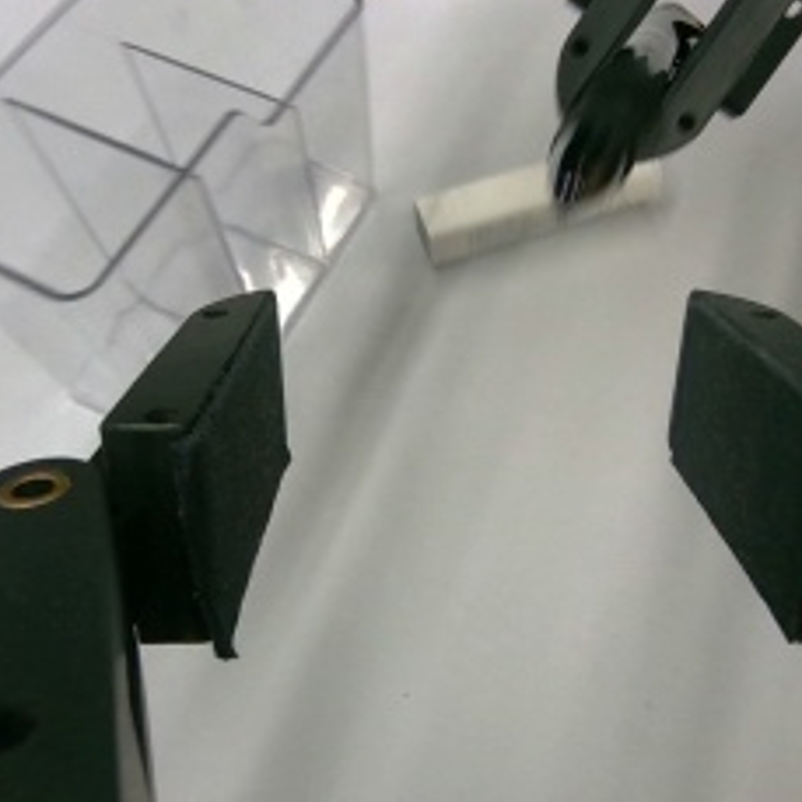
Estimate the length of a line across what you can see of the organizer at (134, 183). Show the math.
Actual size ≈ 10.8 cm
Edges: (40, 29), (310, 288)
Size in pixels = √((310 - 40)² + (288 - 29)²) = 374 px
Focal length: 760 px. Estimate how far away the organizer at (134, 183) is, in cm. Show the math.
Distance = focal length × actual size / size in pixels = 760 × 10.8 / 374 = 21.9 cm
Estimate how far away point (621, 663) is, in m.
0.226
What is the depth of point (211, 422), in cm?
7.9
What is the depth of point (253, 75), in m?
0.261
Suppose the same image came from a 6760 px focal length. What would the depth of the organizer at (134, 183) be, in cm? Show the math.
Distance = focal length × actual size / size in pixels = 6760 × 10.8 / 374 = 195.2 cm
